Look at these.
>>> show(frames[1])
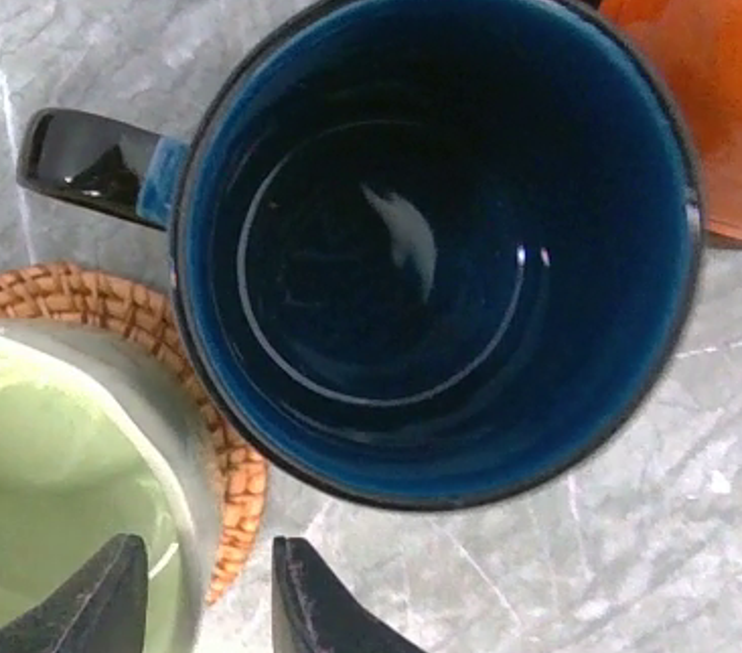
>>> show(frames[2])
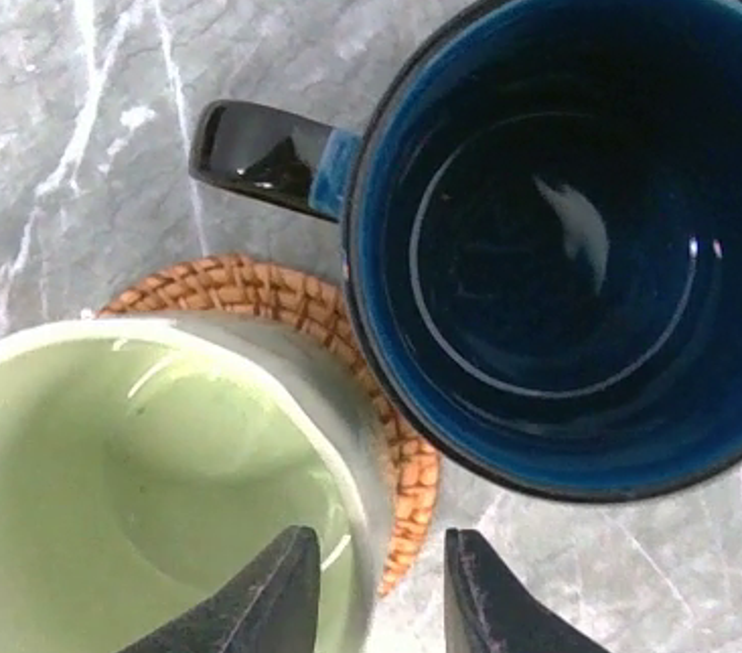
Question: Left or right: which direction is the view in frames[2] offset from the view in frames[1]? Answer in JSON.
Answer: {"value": "left"}

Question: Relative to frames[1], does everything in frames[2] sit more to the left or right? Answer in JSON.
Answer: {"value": "right"}

